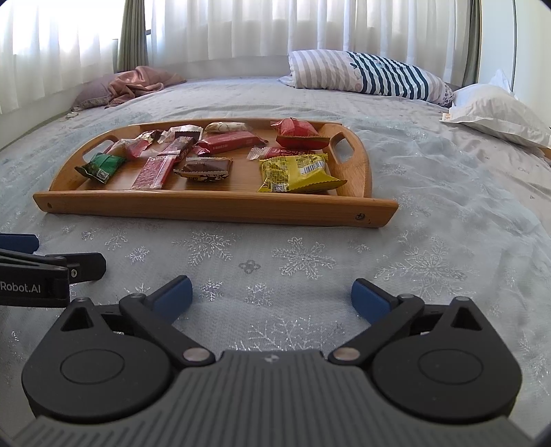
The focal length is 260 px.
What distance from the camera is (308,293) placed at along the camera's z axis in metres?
0.144

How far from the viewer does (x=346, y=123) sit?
41.9 centimetres

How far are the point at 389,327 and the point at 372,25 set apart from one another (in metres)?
1.742

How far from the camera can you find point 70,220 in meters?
0.197

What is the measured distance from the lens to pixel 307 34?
1249 millimetres

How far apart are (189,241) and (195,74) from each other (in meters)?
1.670

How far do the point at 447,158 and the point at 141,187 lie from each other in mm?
431

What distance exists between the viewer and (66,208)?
20.1 centimetres

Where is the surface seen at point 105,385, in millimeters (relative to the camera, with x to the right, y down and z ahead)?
(-36, 36, 38)

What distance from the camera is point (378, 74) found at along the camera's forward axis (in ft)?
3.288

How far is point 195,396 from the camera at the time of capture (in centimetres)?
4.1

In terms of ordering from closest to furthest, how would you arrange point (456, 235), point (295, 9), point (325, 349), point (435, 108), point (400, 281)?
point (325, 349) < point (400, 281) < point (456, 235) < point (435, 108) < point (295, 9)

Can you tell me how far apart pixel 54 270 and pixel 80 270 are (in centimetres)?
2.7

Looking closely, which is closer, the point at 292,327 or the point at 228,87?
the point at 292,327

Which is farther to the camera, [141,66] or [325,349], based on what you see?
[141,66]

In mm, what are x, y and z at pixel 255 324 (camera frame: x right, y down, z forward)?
(-9, 55, 126)

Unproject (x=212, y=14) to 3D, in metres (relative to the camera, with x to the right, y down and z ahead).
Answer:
(-0.384, -1.293, 1.201)

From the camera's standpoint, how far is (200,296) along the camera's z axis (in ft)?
0.461

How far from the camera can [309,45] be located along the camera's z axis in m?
1.291

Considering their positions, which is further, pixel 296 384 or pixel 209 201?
pixel 209 201

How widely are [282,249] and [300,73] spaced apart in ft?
3.393

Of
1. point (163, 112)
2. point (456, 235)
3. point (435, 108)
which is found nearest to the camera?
point (456, 235)

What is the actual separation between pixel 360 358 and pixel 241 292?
99 mm
